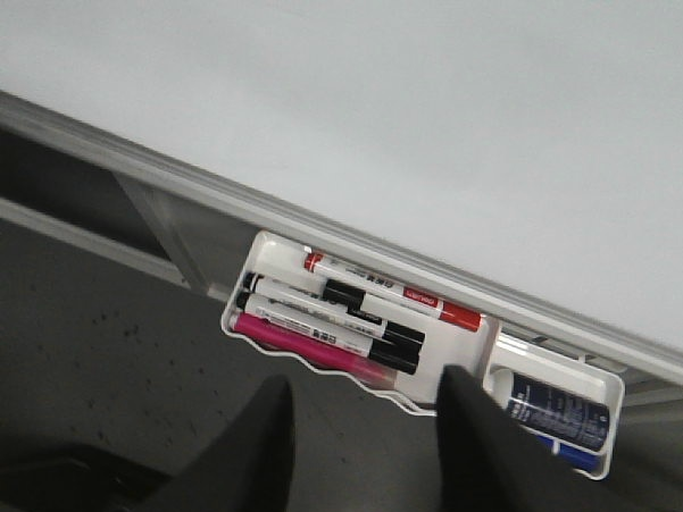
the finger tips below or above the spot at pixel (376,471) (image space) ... above
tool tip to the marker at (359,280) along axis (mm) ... 301
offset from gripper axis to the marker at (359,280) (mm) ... 3 to the left, 96 down
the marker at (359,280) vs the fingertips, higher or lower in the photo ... higher
